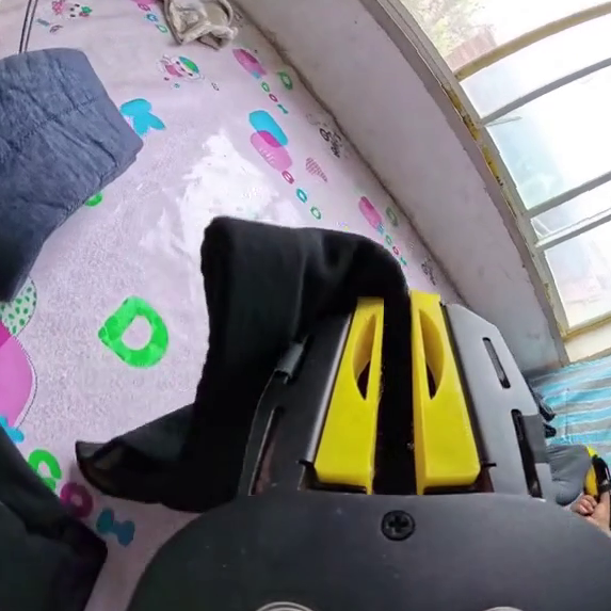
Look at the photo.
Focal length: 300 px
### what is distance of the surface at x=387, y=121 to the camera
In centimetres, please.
111.0 centimetres

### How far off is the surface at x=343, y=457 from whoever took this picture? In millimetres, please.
65 millimetres

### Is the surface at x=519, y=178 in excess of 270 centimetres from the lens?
no

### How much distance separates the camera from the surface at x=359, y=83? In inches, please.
41.4 inches

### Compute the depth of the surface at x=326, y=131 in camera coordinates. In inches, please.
43.5 inches

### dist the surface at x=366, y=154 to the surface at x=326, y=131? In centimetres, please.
24.1 centimetres

